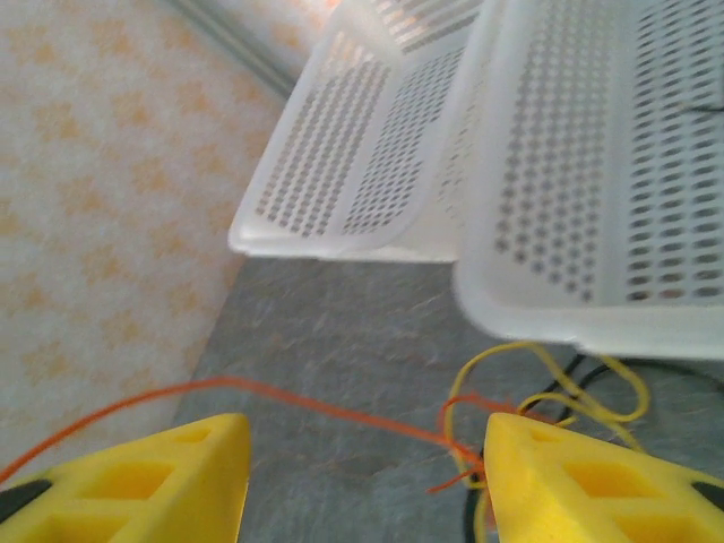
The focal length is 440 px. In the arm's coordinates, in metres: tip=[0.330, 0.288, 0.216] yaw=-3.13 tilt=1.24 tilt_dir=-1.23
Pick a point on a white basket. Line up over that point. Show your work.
White basket: pixel (594, 246)
Where the gripper would land: (653, 527)
Offset right in the picture ≈ 0.026 m (measured parallel to the ground, though from here the point appears left of the landing spot)
Offset up in the picture ≈ 0.144 m
Picture right, in the arm's axes = (cos(yaw), sin(yaw)) = (cos(-3.13), sin(-3.13)) = (-1.000, -0.012)
Picture up, in the arm's axes = (-sin(yaw), cos(yaw)) = (0.012, -1.000)
Move = offset right * picture right + offset up * picture up = 0.026 * (-1.000, -0.012) + 0.144 * (0.012, -1.000) = (-0.024, -0.144) m
Target = tip + move = (0.330, 0.288) + (-0.024, -0.144) = (0.306, 0.144) m
Distance to move = sqrt((-0.024)^2 + (-0.144)^2) = 0.146 m
Lined up already (within 0.02 m)? 0.146 >= 0.02, so no
